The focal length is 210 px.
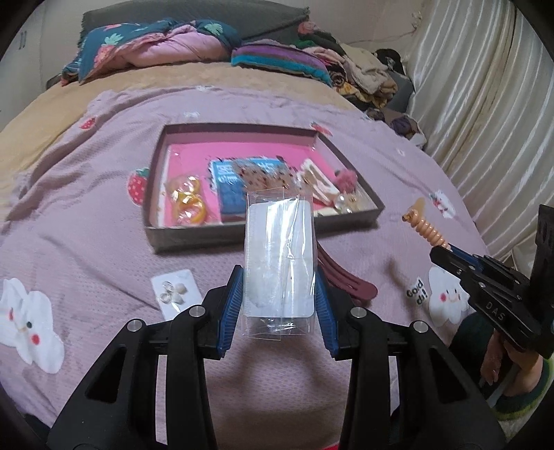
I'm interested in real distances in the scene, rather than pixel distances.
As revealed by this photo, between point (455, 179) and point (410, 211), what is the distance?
1.572 meters

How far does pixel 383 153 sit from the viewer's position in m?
0.496

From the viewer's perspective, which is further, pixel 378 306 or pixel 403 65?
pixel 403 65

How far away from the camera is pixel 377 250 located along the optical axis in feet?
0.891

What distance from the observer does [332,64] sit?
1.305 meters

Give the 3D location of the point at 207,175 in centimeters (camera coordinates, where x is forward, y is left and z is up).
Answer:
(28.8, 9.9, 6.4)

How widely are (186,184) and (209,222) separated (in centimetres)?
5.8

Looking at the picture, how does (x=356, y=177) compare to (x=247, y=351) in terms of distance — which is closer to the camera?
(x=247, y=351)

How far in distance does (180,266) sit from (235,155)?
0.703ft

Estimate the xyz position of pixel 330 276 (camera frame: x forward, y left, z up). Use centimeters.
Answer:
(22.2, -5.8, -6.1)

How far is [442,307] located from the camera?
0.767 feet

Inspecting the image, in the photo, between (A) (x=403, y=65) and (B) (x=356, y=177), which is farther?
(A) (x=403, y=65)

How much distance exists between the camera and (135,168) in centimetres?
25.8

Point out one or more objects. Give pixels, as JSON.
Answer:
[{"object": "bed", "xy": [87, 242]}, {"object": "jewelry box", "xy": [242, 235]}, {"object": "clear packet", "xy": [279, 256]}]

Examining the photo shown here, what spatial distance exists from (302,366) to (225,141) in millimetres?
360

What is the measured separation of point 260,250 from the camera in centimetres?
11.8

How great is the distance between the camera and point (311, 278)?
11.0 centimetres

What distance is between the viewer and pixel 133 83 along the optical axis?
22.15 inches
